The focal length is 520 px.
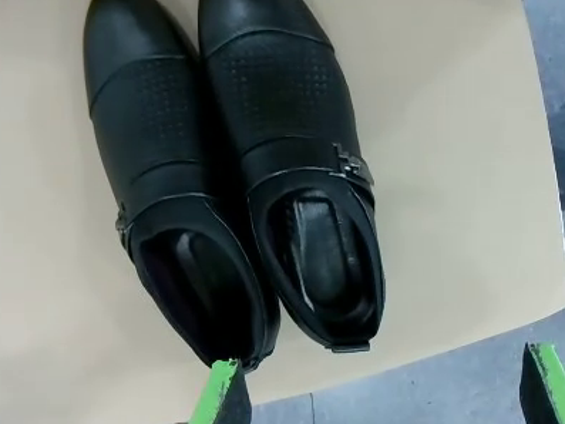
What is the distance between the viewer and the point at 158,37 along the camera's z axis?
314 mm

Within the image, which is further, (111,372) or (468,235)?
(111,372)

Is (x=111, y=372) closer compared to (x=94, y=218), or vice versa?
(x=94, y=218)

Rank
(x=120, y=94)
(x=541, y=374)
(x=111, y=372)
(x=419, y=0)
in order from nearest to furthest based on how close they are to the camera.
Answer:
(x=541, y=374), (x=120, y=94), (x=419, y=0), (x=111, y=372)

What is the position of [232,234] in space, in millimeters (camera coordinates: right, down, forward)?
(-28, 13, 292)

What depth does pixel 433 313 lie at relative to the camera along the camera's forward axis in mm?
405

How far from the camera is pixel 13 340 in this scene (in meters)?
0.417

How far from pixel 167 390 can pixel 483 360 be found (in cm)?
125.4

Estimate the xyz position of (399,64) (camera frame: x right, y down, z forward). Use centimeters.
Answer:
(8.3, -10.6, 35.5)

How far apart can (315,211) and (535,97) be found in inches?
8.06

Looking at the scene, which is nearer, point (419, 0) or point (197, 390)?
point (419, 0)

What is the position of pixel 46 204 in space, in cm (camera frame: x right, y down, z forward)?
(-19.0, -0.5, 38.4)

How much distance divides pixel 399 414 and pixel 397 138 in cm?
131.7

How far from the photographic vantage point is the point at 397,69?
0.356m

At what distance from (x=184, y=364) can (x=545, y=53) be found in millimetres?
1225

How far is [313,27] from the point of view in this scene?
0.320 metres

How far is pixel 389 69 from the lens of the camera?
1.167 feet

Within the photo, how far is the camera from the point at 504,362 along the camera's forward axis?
142.7cm

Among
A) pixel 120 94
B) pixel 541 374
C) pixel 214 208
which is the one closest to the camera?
pixel 541 374

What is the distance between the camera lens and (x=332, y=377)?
417mm

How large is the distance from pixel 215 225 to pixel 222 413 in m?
0.168

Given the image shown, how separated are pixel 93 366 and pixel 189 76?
266mm

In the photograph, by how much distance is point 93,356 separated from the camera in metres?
0.417
